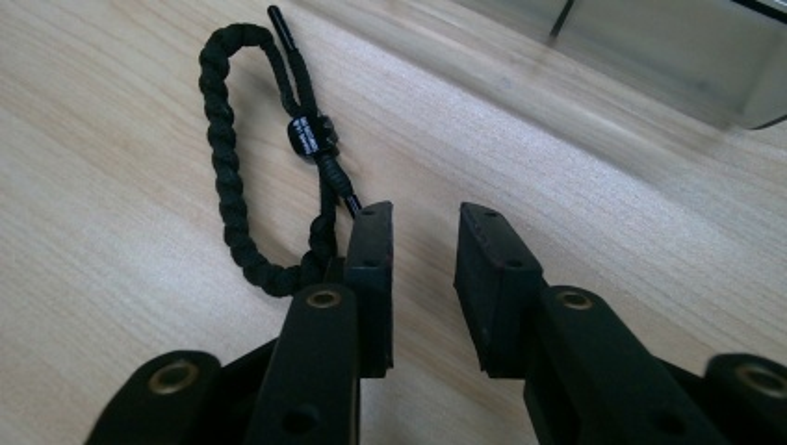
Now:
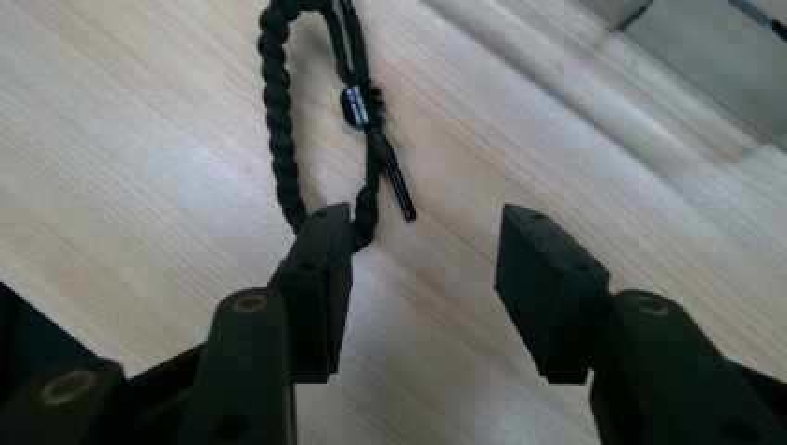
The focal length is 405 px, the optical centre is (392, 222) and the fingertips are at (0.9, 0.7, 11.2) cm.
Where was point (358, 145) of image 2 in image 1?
[311, 179]
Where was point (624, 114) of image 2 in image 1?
[578, 117]
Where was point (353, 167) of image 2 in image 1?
[308, 203]
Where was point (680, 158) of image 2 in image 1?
[645, 153]
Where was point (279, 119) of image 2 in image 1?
[224, 154]
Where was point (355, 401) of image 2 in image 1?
out of view
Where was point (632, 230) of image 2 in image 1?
[614, 232]
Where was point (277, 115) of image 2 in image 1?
[222, 151]
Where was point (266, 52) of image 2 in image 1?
[206, 88]
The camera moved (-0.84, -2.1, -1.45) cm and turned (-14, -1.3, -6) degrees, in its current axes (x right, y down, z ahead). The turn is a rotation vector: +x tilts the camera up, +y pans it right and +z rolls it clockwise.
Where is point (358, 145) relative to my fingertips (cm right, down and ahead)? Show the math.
In image 1: (311, 179)
Lens distortion: small
Corrected for the turn = (311, 179) rotated by (14, 1.3, 6) degrees = (327, 66)
Disparity in y = 66 − 145 = -79 px
Pixels from centre = 66 − 222 = -156 px
Depth = (focal length × move down − pixels from centre × move ahead) / disparity = (405 × (-2.1) − (-156) × (-1.45)) / (-79) = (-850.5 − 226.2) / (-79) = -1076.7 / (-79) = 13.6 cm
Right of the camera = (x − centre x) × depth / focal length = (358 − 392) × 13.6 / 405 = -1.1 cm
Down from the camera = (y − centre y) × depth / focal length = (145 − 222) × 13.6 / 405 = -2.6 cm
Offset = (right, down, depth) − fingertips = (-1.1, -2.6, 13.6) − (0.9, 0.7, 11.2) = (-2.0, -3.3, 2.4) cm
Between the fingers? no
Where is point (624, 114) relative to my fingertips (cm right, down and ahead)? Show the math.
In image 1: (578, 117)
Lens distortion: small
Corrected for the turn = (578, 117) rotated by (14, 1.3, 6) degrees = (624, 24)
Disparity in y = 24 − 114 = -90 px
Pixels from centre = 24 − 222 = -198 px
Depth = (focal length × move down − pixels from centre × move ahead) / disparity = (405 × (-2.1) − (-198) × (-1.45)) / (-90) = (-850.5 − 287.1) / (-90) = -1137.6 / (-90) = 12.6 cm
Right of the camera = (x − centre x) × depth / focal length = (624 − 392) × 12.6 / 405 = 7.2 cm
Down from the camera = (y − centre y) × depth / focal length = (114 − 222) × 12.6 / 405 = -3.4 cm
Offset = (right, down, depth) − fingertips = (7.2, -3.4, 12.6) − (0.9, 0.7, 11.2) = (6.3, -4.1, 1.4) cm
Between the fingers? no
